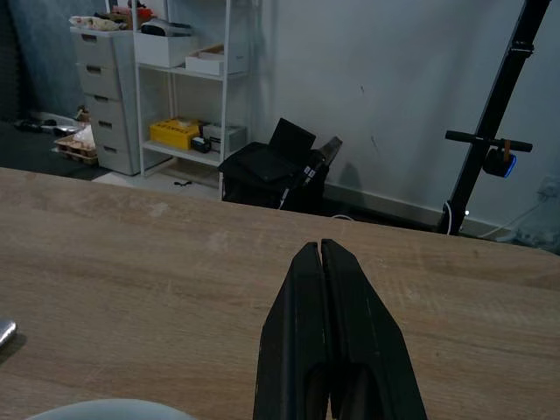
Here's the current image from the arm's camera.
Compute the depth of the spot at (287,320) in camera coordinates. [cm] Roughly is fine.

7

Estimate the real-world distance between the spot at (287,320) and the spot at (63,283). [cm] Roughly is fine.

30

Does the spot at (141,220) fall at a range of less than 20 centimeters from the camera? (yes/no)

no

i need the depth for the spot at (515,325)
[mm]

301

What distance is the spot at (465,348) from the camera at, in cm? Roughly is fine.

27

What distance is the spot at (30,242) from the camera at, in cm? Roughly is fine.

35

